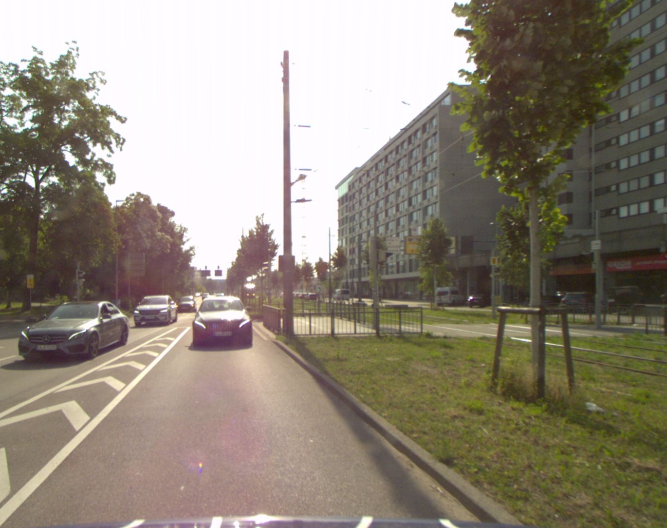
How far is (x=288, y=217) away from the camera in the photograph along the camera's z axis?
15456 millimetres

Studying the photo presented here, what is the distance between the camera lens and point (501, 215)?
26481mm

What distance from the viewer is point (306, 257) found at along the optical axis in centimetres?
7411

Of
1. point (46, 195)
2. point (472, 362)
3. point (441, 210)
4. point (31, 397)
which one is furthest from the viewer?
point (441, 210)

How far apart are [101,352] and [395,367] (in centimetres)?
724

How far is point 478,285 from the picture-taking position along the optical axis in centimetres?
7790

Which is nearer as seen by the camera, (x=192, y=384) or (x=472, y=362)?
(x=192, y=384)

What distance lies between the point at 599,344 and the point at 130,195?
39.7 m

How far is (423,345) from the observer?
1369 cm

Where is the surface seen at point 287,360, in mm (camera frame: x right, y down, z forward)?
(-1183, 2253, 10355)

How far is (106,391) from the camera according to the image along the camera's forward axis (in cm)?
685

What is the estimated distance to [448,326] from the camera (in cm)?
2033

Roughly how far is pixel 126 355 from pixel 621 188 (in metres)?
64.8

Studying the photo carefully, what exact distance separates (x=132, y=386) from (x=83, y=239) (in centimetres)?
2266

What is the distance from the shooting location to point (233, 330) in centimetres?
1294

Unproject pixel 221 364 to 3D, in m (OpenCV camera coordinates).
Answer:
(-2.61, 2.29, 9.71)

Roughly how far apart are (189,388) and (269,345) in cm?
576

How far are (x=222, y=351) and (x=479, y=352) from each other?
22.1ft

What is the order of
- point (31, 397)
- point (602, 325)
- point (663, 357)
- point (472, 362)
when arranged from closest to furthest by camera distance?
point (31, 397)
point (472, 362)
point (663, 357)
point (602, 325)

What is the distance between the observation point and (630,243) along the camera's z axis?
44174mm

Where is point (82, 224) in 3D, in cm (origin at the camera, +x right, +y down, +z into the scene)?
(-1625, -265, 2574)

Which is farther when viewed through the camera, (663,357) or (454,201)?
(454,201)

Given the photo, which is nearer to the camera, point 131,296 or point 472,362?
point 472,362
